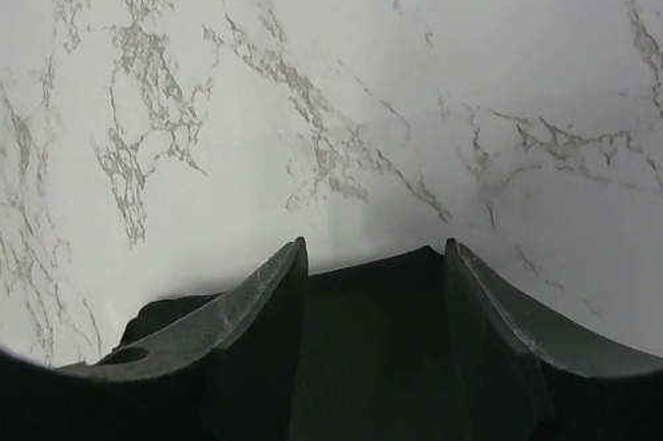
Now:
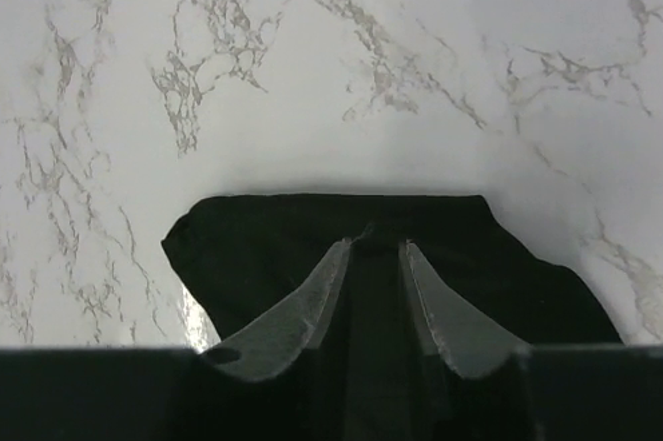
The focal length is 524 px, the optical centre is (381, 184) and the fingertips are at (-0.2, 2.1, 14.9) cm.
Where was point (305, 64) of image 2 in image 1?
[241, 141]
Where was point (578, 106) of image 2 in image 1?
[570, 192]
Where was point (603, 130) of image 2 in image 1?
[608, 226]
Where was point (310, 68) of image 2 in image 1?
[247, 146]
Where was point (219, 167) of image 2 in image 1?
[167, 261]
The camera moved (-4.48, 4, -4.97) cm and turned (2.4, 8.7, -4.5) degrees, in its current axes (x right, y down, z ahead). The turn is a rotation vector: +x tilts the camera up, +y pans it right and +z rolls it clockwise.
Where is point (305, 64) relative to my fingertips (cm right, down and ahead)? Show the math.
Same point in image 1: (241, 141)
Lens distortion: small
With the camera's turn undone = (241, 141) rotated by (-2.4, -8.7, 4.5) degrees = (155, 147)
Parallax in x = 155 - 305 = -150 px
Pixels from centre = 155 - 381 = -226 px
Depth = (focal length * move right - pixels from centre * move ahead) / parallax = (524 * (-4.48) - (-226) * (-4.97)) / (-150) = (-2347.52 - 1123.22) / (-150) = -3470.74 / (-150) = 23.1 cm
Right of the camera = (x - centre x) * depth / focal length = (305 - 381) * 23.1 / 524 = -3.4 cm
Down from the camera = (y - centre y) * depth / focal length = (64 - 184) * 23.1 / 524 = -5.3 cm
From the fingertips = (right, down, depth) - fingertips = (-3.4, -5.3, 23.1) - (-0.2, 2.1, 14.9) = (-3.2, -7.4, 8.2) cm
Would the fingertips close on that exact spot? no
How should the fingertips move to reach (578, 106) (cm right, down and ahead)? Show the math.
Same point in image 1: (570, 192)
Lens distortion: small
With the camera's turn undone = (570, 192) rotated by (-2.4, -8.7, 4.5) degrees = (482, 224)
Parallax in y = 224 - 106 = 118 px
Pixels from centre = 224 - 184 = 40 px
Depth = (focal length * move down - pixels from centre * move ahead) / parallax = (524 * 4 - 40 * (-4.97)) / 118 = (2096 - (-198.8)) / 118 = 2294.8 / 118 = 19.4 cm
Right of the camera = (x - centre x) * depth / focal length = (578 - 381) * 19.4 / 524 = 7.3 cm
Down from the camera = (y - centre y) * depth / focal length = (106 - 184) * 19.4 / 524 = -2.9 cm
From the fingertips = (right, down, depth) - fingertips = (7.3, -2.9, 19.4) - (-0.2, 2.1, 14.9) = (7.5, -5.0, 4.5) cm
Would the fingertips close on that exact spot? no
